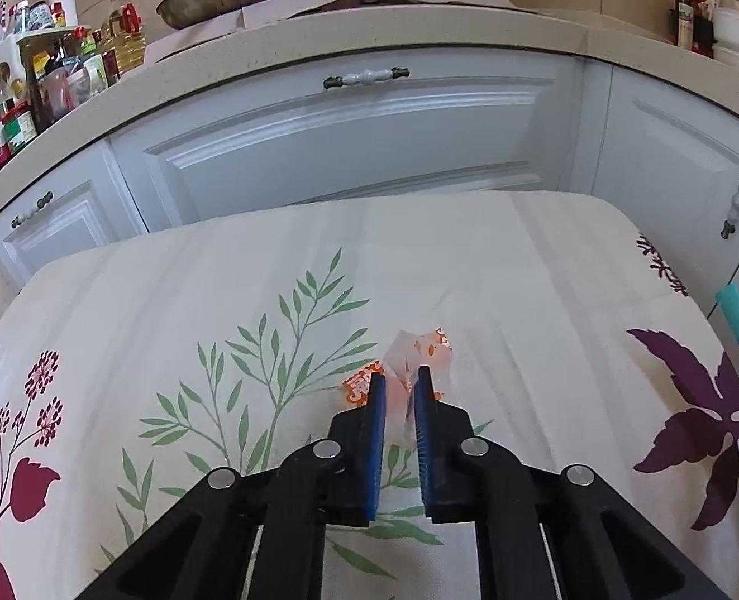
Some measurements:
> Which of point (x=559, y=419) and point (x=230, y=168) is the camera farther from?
Point (x=230, y=168)
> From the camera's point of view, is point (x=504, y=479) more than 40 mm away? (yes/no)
Yes
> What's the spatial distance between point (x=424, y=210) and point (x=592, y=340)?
Approximately 158 mm
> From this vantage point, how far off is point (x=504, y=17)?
Approximately 343 mm
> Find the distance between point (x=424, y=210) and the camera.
Approximately 257 mm
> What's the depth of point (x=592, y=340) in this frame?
Approximately 151 mm
